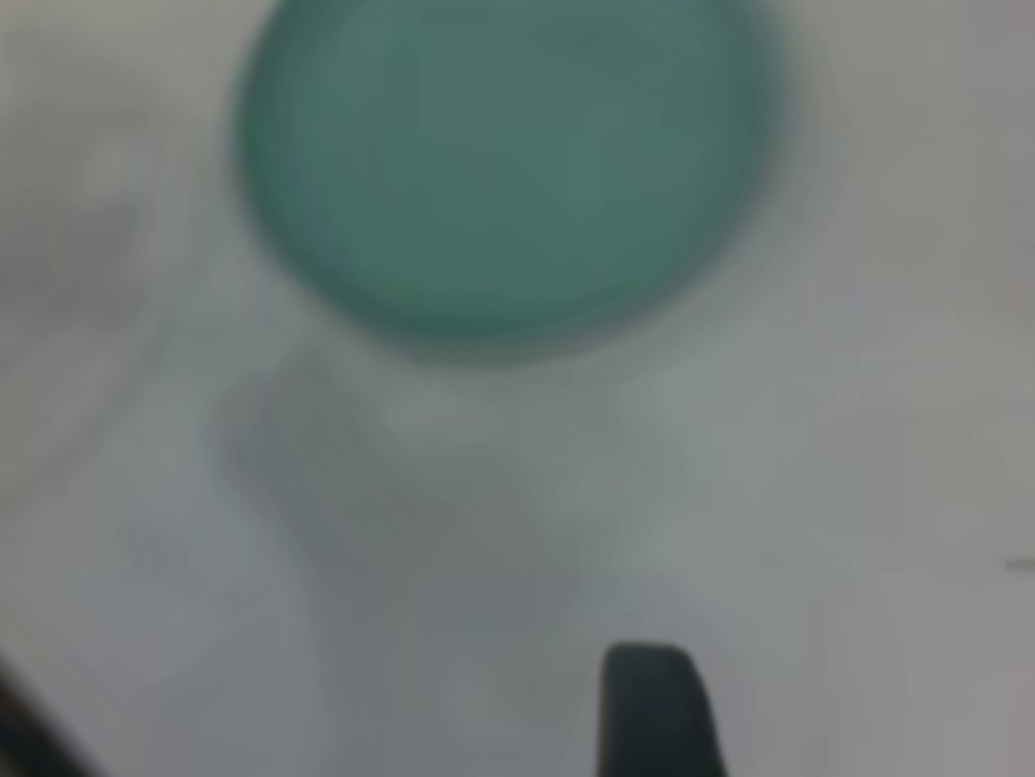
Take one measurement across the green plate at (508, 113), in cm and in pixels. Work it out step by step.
Real size ≈ 19.5 cm
Edge pixels: (239, 127), (777, 88)
Size in pixels = √((777 - 239)² + (127 - 88)²) = 539 px
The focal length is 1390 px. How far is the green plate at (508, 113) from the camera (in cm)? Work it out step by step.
Distance = focal length · real size / size in pixels = 1390 · 19.5 / 539 = 50.3 cm
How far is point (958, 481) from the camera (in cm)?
41.0
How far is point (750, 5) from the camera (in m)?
0.494
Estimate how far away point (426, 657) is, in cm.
43.7
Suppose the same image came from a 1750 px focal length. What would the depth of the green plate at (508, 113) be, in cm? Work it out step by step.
Distance = focal length · real size / size in pixels = 1750 · 19.5 / 539 = 63.3 cm
